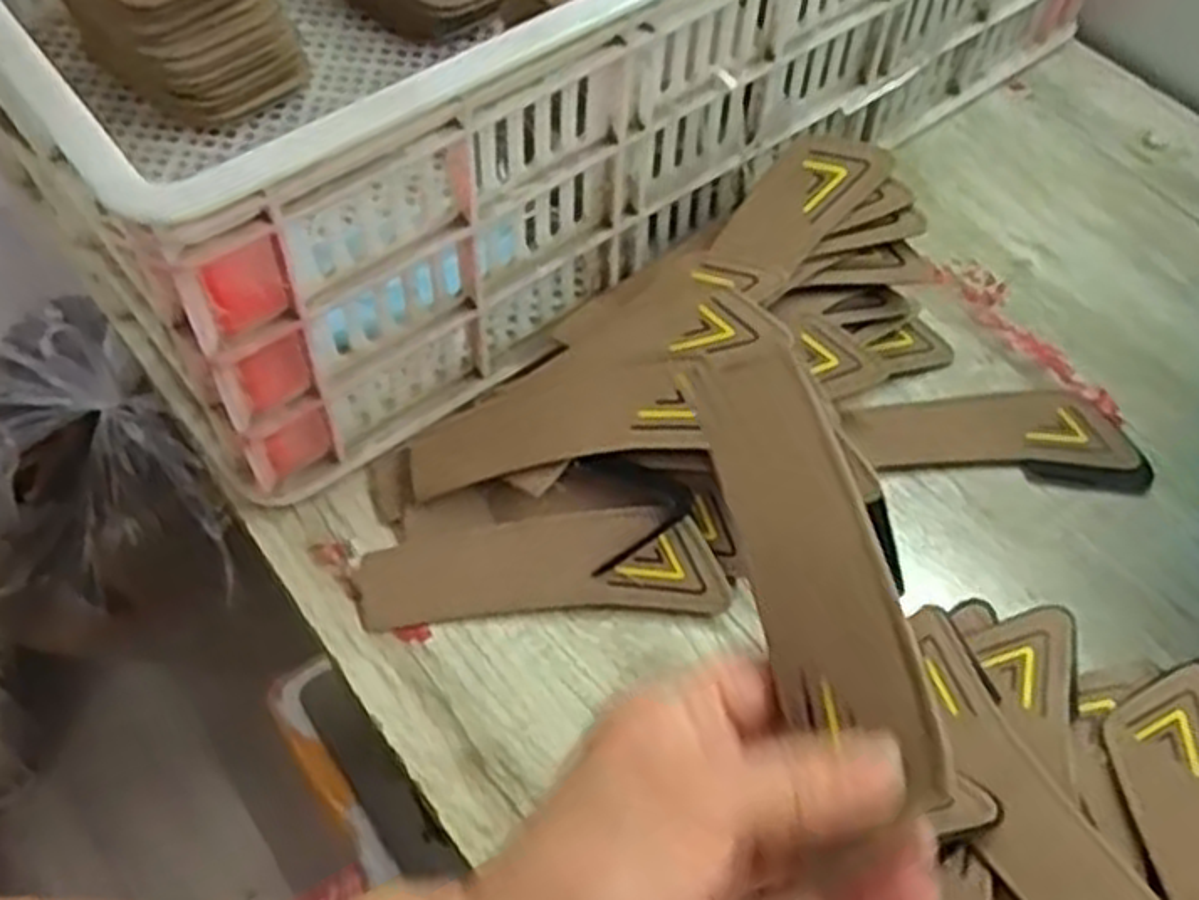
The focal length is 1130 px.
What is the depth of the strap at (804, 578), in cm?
33.0
